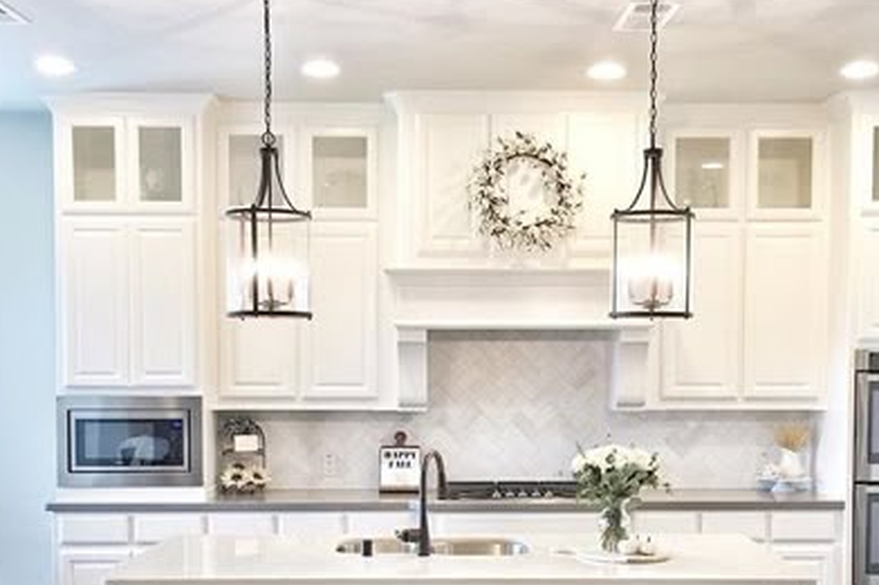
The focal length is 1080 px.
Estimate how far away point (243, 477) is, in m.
5.969
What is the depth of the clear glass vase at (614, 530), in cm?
384.8
